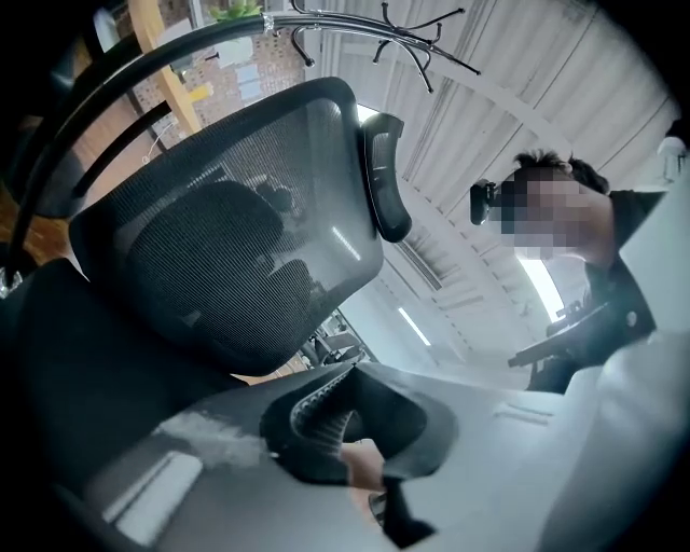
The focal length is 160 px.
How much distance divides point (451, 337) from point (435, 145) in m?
3.241

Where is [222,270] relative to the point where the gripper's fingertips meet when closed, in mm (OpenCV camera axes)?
(-176, -64, 75)

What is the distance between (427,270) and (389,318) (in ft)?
6.069

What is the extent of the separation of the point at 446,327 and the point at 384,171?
340.9 centimetres

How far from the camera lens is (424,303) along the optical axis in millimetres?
3098

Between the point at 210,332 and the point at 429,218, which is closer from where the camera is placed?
the point at 210,332

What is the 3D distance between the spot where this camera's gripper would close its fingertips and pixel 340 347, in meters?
1.789

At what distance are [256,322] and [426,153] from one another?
2.357m

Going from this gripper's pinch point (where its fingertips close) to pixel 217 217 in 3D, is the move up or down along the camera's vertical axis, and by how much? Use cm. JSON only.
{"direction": "up", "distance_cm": 12.7}

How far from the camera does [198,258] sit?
157mm

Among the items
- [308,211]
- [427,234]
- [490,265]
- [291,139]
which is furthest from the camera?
[427,234]

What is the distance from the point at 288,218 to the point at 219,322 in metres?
0.194

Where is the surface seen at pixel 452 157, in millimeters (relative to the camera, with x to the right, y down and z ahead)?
(1142, -1330, 1375)

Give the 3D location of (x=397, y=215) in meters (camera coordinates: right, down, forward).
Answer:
(0.136, -0.177, 0.429)

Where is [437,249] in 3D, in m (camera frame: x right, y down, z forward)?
(1.387, -0.448, 2.354)

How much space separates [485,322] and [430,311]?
3.507 feet

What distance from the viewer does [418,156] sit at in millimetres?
1691

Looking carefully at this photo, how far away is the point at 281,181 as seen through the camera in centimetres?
20.4

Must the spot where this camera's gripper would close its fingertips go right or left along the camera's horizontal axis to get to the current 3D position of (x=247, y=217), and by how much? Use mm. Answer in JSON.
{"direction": "left", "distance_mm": 141}

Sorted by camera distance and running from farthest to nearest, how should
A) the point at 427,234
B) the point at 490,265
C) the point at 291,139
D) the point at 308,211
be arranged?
the point at 427,234 > the point at 490,265 > the point at 308,211 > the point at 291,139

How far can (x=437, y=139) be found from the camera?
1.364m

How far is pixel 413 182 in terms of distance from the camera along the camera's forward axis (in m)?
2.016

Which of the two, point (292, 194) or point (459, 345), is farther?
point (459, 345)

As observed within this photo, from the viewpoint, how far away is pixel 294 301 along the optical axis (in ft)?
0.975

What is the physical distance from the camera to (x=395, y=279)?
11.283 feet

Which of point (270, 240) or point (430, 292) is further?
point (430, 292)

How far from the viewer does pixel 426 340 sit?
3298 millimetres
